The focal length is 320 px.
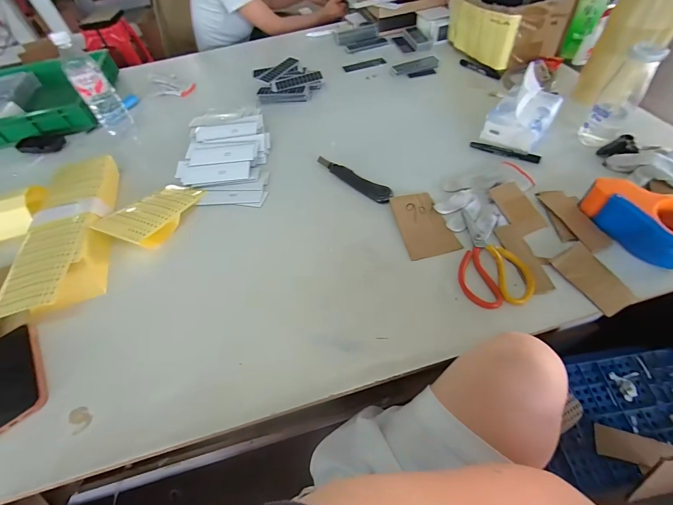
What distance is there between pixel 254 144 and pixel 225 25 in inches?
30.63

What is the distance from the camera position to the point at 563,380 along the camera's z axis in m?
0.33

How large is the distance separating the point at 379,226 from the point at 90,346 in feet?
1.58

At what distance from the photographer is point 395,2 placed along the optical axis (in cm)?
96.5

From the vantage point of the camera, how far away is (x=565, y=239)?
19.22 inches

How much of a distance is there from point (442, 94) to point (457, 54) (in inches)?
7.07

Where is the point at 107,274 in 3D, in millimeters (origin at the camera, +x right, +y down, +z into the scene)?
(-391, 38, 540)

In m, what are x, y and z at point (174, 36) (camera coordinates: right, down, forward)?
(-1.012, -1.351, 1.983)

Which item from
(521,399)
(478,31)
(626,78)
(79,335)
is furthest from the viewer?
(478,31)

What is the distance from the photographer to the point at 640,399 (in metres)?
0.69

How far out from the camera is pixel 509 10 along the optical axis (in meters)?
0.70

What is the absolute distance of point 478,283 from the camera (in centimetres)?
45.9

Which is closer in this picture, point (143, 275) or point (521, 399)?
point (521, 399)

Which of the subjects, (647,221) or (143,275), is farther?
(143,275)

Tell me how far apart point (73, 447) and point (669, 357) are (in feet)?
3.65

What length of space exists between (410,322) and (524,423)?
6.41 inches

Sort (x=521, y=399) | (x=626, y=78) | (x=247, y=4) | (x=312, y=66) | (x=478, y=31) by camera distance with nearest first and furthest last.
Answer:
(x=521, y=399) < (x=626, y=78) < (x=478, y=31) < (x=312, y=66) < (x=247, y=4)

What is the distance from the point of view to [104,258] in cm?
54.5

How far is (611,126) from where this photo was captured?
1.941 feet

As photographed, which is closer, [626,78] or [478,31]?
[626,78]

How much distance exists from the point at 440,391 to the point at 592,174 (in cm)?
51.5

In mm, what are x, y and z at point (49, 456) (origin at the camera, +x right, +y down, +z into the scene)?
(-349, 248, 385)

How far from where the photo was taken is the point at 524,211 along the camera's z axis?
0.52 meters
